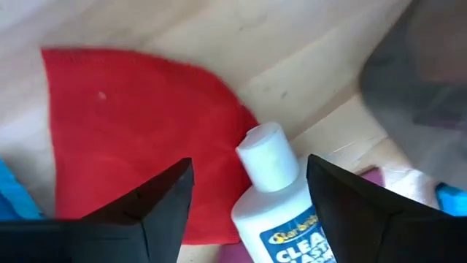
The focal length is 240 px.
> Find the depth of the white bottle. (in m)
0.122 m
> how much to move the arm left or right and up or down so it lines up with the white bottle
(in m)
right: 0.012 m, down: 0.030 m
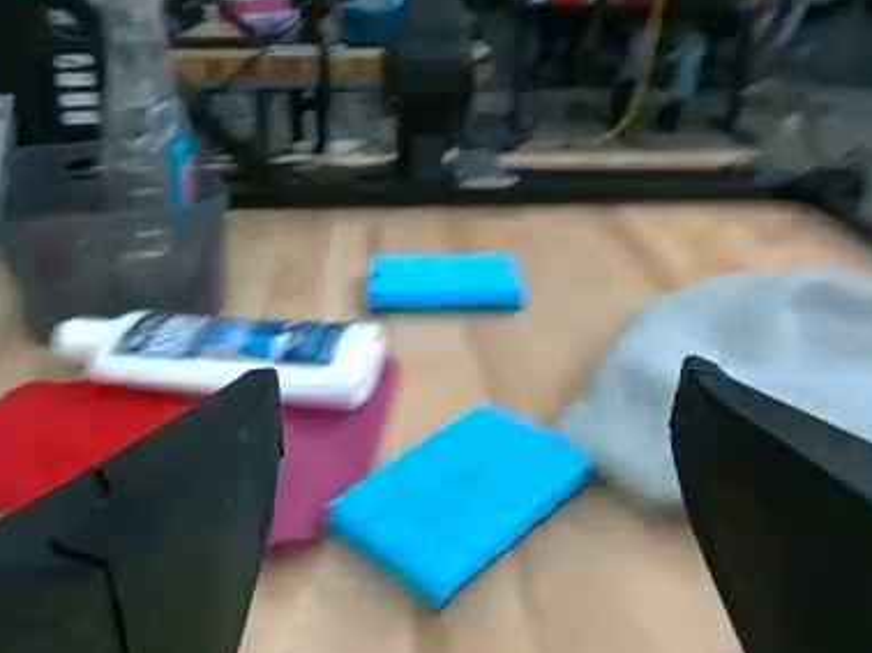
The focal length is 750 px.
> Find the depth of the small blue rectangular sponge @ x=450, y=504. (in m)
0.312 m
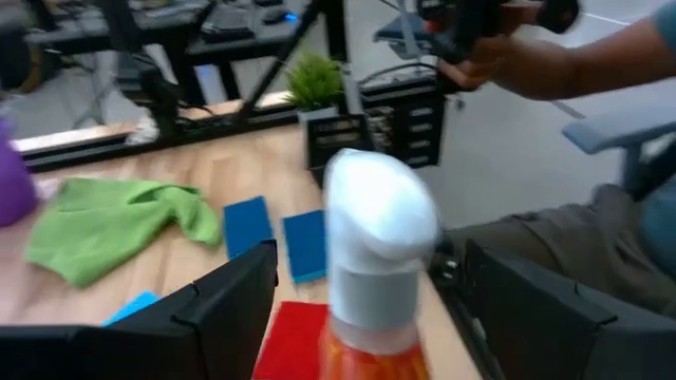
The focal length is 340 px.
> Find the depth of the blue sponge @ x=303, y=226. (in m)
0.462 m
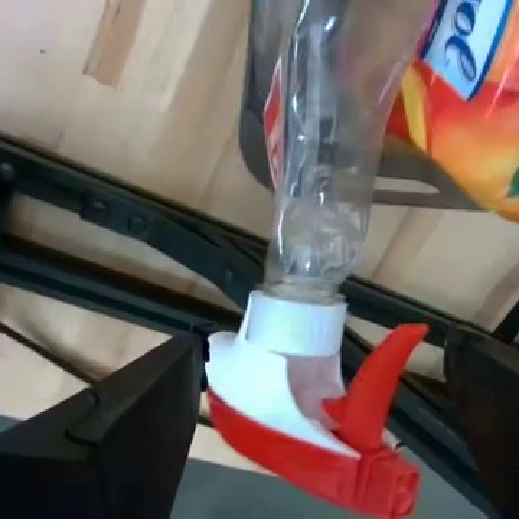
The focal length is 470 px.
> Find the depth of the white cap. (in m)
0.144 m
